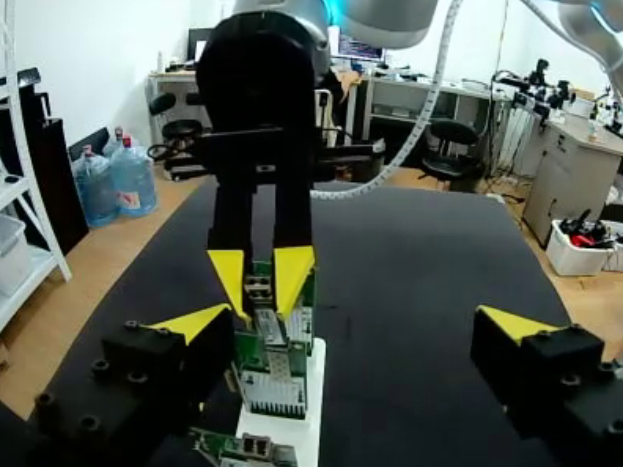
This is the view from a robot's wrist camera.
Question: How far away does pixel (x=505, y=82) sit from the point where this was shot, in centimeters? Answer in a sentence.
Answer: Along the camera's viewing axis, pixel (x=505, y=82) is 195.9 cm out.

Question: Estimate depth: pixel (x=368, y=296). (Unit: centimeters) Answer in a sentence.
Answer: Pixel (x=368, y=296) is at a depth of 44.9 cm.

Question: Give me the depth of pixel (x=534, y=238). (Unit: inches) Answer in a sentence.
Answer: From where the picture was taken, pixel (x=534, y=238) is about 71.0 in away.

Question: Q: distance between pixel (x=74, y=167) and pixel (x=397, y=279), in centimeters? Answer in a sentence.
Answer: A straight line from pixel (x=74, y=167) to pixel (x=397, y=279) would be 195.2 cm long.

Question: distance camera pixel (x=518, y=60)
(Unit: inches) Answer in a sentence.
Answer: Pixel (x=518, y=60) is at a depth of 89.4 in.

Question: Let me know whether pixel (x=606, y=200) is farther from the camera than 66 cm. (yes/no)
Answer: yes

